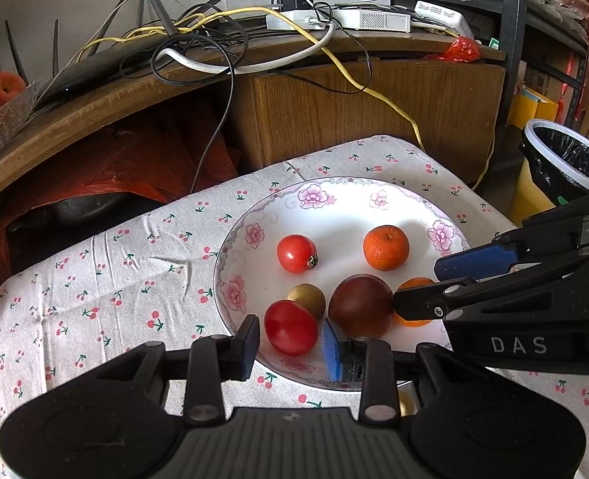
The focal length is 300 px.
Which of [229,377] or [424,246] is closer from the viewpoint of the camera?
[229,377]

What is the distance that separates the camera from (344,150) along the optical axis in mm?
334

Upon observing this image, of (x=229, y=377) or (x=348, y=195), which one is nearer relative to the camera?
(x=229, y=377)

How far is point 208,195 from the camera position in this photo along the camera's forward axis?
291 millimetres

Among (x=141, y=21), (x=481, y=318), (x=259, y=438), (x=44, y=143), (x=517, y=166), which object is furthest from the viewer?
(x=517, y=166)

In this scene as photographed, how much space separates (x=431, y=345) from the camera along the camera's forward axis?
9.5cm

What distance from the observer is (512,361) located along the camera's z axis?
6.9 cm

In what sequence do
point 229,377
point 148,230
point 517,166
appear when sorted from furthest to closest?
1. point 517,166
2. point 148,230
3. point 229,377

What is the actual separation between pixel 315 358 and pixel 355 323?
35mm

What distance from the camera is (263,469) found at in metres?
0.040

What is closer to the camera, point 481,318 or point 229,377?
point 481,318

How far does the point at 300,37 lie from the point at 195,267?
0.277 metres

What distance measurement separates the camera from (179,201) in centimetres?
28.9

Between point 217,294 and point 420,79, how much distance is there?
35.7 cm

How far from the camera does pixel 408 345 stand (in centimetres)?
17.1

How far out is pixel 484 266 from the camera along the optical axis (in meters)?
0.144

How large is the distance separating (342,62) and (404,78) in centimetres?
8.7

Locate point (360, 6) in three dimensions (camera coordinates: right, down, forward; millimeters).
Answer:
(118, -414, 404)

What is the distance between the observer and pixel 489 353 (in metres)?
0.079

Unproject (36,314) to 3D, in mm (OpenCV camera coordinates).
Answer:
(-253, 70, 207)

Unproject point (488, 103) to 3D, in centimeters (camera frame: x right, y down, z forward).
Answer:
(32.9, -23.5, 39.6)

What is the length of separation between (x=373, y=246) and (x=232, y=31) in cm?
50.6

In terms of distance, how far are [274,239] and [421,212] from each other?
12.3 cm
